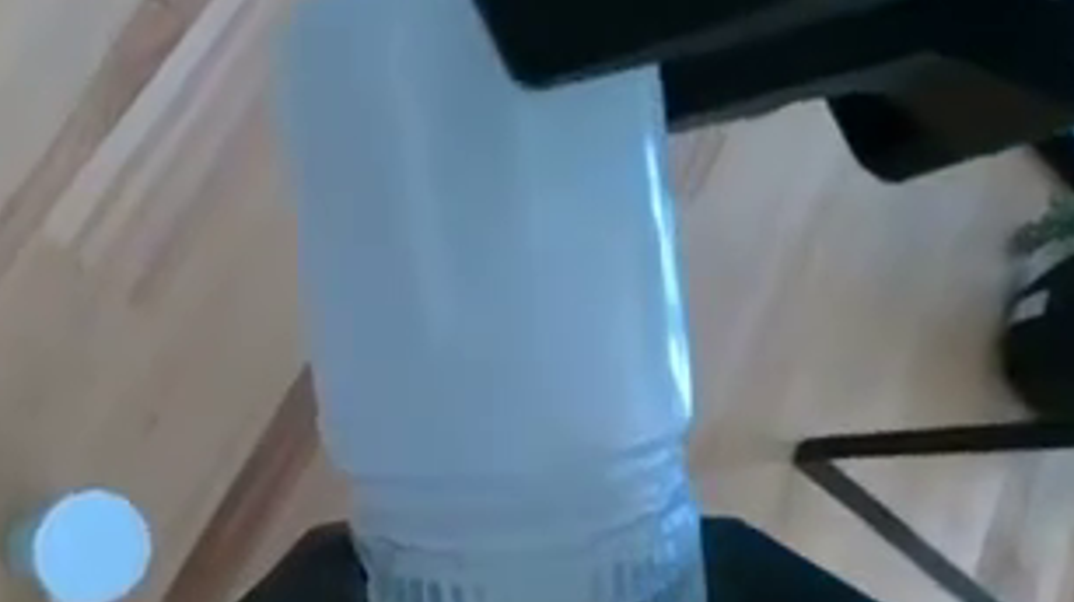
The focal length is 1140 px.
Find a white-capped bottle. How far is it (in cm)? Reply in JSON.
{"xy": [491, 285], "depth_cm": 9.0}
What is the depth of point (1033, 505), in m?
0.53
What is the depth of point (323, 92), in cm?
9.2
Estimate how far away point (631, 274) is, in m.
0.09
